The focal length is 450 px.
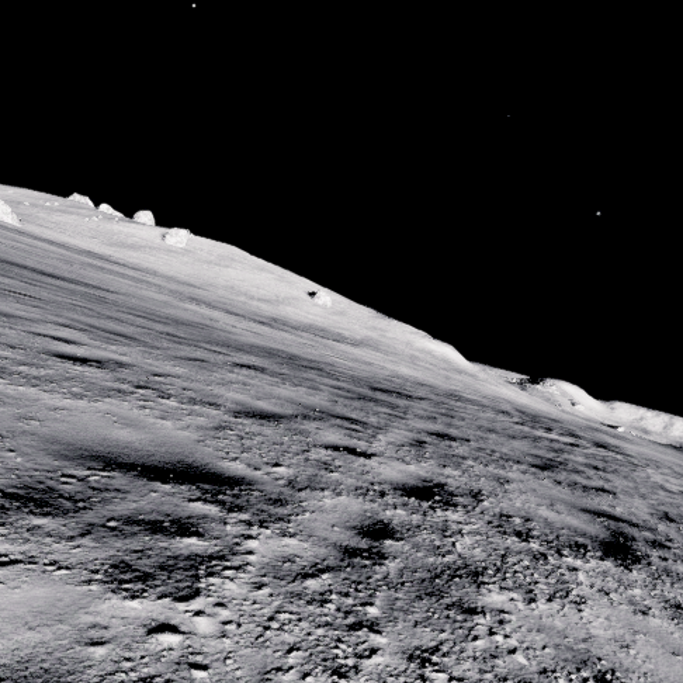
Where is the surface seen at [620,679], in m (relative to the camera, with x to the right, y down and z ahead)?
(1.41, 1.71, 2.09)

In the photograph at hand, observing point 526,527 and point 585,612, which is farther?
point 526,527

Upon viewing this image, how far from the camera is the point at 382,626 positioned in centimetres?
197

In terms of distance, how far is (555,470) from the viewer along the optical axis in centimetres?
858

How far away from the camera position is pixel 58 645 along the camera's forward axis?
1397 millimetres

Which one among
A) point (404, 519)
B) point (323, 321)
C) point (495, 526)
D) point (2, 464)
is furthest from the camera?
point (323, 321)

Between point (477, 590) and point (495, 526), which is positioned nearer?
point (477, 590)

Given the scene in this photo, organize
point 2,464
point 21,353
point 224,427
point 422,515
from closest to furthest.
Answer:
1. point 2,464
2. point 422,515
3. point 224,427
4. point 21,353

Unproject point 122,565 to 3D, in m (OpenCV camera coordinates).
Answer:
(-0.90, 0.94, 1.87)

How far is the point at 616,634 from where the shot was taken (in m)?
2.56

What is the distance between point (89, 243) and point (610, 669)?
61.7 m

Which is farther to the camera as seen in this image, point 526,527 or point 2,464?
point 526,527

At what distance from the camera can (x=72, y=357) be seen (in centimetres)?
532

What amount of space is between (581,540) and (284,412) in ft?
12.3

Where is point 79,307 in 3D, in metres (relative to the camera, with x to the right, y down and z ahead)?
(-5.65, -0.70, 10.18)

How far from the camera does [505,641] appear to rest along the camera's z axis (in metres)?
2.13

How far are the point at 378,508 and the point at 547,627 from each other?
1.43 metres

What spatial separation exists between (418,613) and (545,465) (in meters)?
7.67

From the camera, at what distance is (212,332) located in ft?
48.0

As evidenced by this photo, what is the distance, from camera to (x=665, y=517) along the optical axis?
23.4 feet

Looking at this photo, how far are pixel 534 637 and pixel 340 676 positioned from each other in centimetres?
127

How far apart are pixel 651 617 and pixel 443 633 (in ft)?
6.66

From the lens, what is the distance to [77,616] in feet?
5.04
